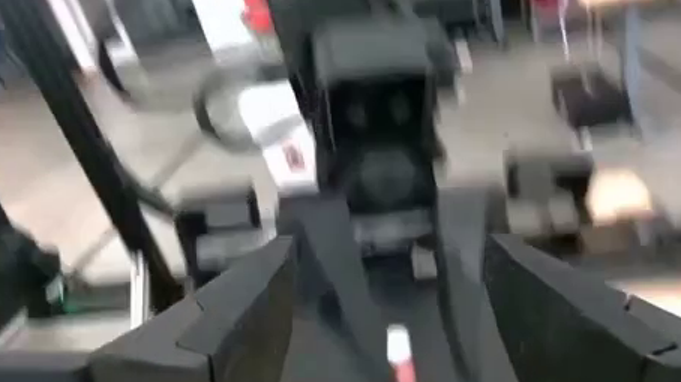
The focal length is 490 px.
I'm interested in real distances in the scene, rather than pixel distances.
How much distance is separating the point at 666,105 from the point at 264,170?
2.39 meters

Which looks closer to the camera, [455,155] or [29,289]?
[29,289]

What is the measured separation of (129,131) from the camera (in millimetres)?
4625

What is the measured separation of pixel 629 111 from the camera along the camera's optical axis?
2446 mm

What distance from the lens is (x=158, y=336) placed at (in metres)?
0.06

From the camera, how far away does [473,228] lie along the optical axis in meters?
0.19

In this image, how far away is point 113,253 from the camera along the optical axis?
268.4 cm

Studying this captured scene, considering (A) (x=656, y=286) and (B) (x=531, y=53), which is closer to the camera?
(A) (x=656, y=286)

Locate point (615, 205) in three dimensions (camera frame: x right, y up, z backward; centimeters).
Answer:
(41.1, -2.2, -72.0)

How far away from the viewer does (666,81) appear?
9.609 feet

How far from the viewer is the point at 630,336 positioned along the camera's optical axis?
63mm

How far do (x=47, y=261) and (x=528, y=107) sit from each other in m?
2.95

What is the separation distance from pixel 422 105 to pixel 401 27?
0.113 ft

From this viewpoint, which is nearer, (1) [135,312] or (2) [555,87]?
(1) [135,312]

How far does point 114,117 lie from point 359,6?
553.6 centimetres

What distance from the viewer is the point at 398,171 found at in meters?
0.22

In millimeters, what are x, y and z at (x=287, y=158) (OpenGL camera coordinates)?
(-286, 179, -2609)

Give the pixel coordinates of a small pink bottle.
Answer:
(396,357)
